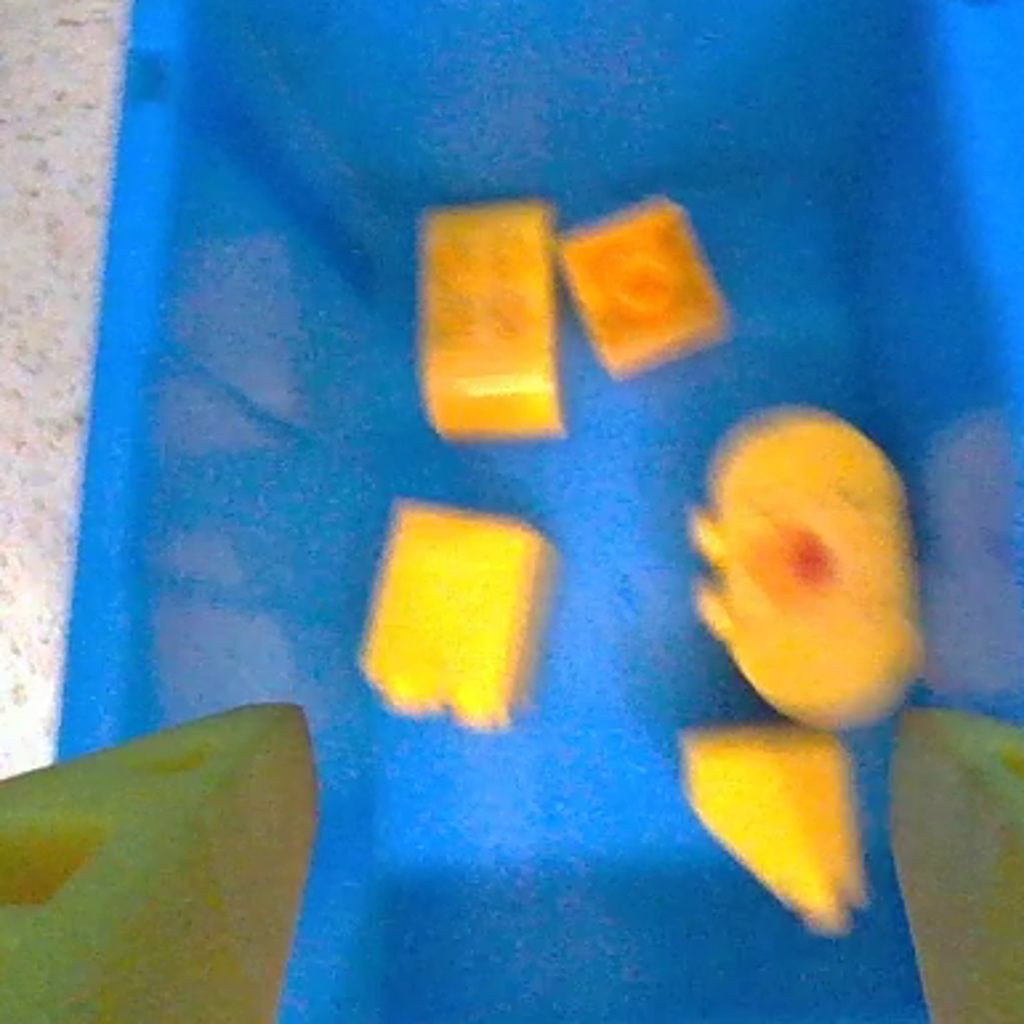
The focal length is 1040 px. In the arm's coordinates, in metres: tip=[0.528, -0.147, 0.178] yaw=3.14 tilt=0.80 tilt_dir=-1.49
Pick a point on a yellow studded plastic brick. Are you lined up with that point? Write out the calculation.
Yellow studded plastic brick: pixel (772, 791)
Spot straight below the gripper: (662, 747)
Offset right in the picture ≈ 0.023 m
Offset up in the picture ≈ -0.008 m
Picture right, in the arm's axes = (cos(yaw), sin(yaw)) = (cos(3.14), sin(3.14)) = (-1.000, 0.002)
Picture up, in the arm's axes = (-sin(yaw), cos(yaw)) = (-0.002, -1.000)
Move = offset right * picture right + offset up * picture up = 0.023 * (-1.000, 0.002) + (-0.008) * (-0.002, -1.000) = (-0.023, 0.008) m
Goal = tip + move = (0.528, -0.147) + (-0.023, 0.008) = (0.505, -0.139) m
Distance to move = sqrt((-0.023)^2 + 0.008^2) = 0.024 m
Lined up (within 0.02 m)? 0.024 >= 0.02, so no
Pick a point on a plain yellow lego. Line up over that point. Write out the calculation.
Plain yellow lego: pixel (464, 578)
Spot straight below the gripper: (662, 747)
Offset right in the picture ≈ -0.042 m
Offset up in the picture ≈ 0.035 m
Picture right, in the arm's axes = (cos(yaw), sin(yaw)) = (cos(3.14), sin(3.14)) = (-1.000, 0.002)
Picture up, in the arm's axes = (-sin(yaw), cos(yaw)) = (-0.002, -1.000)
Move = offset right * picture right + offset up * picture up = -0.042 * (-1.000, 0.002) + 0.035 * (-0.002, -1.000) = (0.042, -0.035) m
Goal = tip + move = (0.528, -0.147) + (0.042, -0.035) = (0.570, -0.182) m
Distance to move = sqrt(0.042^2 + (-0.035)^2) = 0.055 m
Lined up to begin with (within 0.02 m)? 0.055 >= 0.02, so no
